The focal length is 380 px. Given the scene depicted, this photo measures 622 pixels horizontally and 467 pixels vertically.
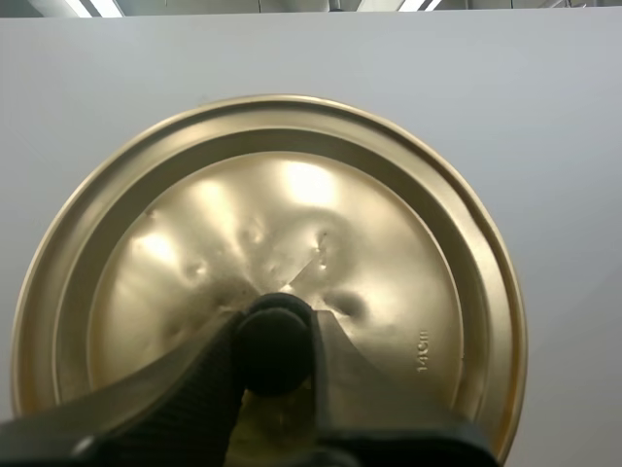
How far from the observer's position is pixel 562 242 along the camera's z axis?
1.535 feet

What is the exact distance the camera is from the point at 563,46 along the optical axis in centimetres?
43.6

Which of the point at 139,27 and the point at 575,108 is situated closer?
the point at 139,27

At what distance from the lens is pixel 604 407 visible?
1.564 ft

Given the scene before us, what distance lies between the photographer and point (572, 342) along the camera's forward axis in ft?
1.551

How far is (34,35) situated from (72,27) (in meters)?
0.036

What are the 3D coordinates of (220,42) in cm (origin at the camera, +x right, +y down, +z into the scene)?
(-10.1, -19.5, 38.6)

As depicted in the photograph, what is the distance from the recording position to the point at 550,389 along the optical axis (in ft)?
1.545

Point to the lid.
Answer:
(389,224)

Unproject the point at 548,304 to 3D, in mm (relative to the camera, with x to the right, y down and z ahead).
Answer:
(289, 90, 469)

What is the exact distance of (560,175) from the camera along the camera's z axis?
45.7 cm

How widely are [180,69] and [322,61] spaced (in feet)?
0.481

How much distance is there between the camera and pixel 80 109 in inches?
14.73

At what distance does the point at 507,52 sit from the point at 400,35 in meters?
0.128

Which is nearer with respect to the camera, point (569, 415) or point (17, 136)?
point (17, 136)

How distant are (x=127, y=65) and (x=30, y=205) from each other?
17.1 centimetres

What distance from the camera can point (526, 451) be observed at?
0.467m
